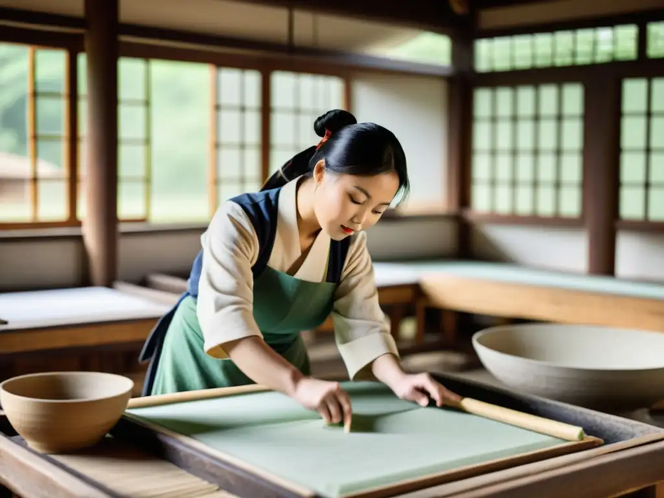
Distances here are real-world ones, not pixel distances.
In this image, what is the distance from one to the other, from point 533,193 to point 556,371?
16.0ft

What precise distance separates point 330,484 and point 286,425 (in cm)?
38

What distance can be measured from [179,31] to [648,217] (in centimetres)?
337

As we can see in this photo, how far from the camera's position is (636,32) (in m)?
5.88

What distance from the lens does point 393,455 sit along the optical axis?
1501 mm

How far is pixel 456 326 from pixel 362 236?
4.65m

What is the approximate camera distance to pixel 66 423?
153 cm

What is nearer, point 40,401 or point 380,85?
point 40,401

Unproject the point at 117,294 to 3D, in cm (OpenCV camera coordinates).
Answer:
(-118, 25, 478)

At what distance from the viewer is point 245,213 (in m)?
1.97

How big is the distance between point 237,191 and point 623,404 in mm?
4492

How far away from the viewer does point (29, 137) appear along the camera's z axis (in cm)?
511

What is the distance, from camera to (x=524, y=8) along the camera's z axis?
6496 millimetres

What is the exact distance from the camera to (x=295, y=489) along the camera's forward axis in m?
1.29

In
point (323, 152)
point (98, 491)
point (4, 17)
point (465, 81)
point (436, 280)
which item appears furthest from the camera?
point (465, 81)

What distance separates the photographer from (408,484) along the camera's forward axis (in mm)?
1336

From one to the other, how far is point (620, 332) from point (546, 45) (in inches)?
175

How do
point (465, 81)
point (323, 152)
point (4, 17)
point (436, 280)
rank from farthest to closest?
1. point (465, 81)
2. point (436, 280)
3. point (4, 17)
4. point (323, 152)

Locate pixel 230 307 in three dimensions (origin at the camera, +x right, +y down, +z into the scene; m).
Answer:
(-0.21, 0.12, 1.79)

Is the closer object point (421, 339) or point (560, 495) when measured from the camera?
point (560, 495)

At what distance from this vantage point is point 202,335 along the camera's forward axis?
221 centimetres

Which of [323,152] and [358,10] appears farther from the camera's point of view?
[358,10]

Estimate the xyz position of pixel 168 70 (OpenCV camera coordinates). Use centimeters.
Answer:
(-335, -367, 1781)
